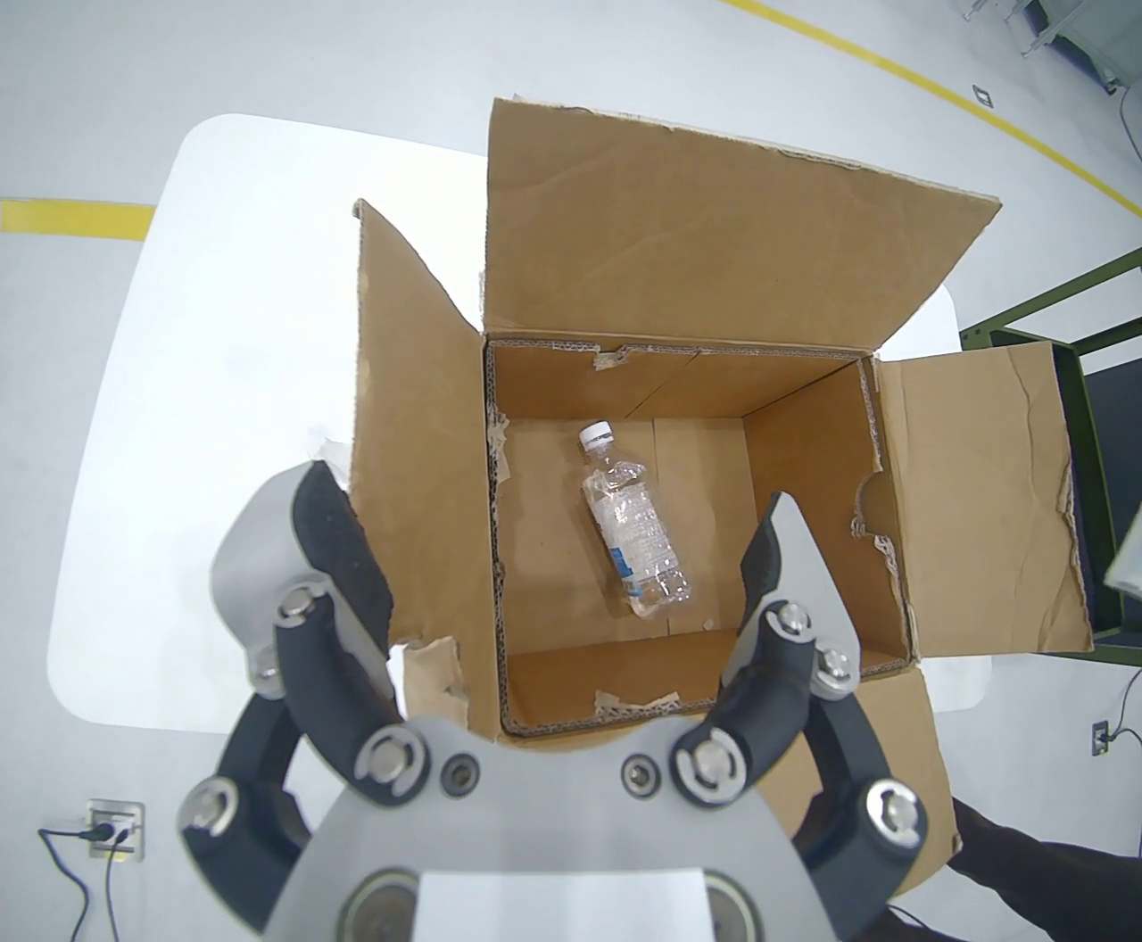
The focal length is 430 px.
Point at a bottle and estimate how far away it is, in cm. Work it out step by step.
Location: (634, 536)
Edges: (593, 423), (662, 607)
Apparent size = sqrt((662 - 593)^2 + (607 - 423)^2) = 197 px
Physical size ≈ 18.0 cm
Depth = focal length * physical size / apparent size = 430 * 18.0 / 197 = 39.3 cm
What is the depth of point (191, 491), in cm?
35.0
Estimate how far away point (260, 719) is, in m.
0.072
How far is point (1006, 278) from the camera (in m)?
1.694
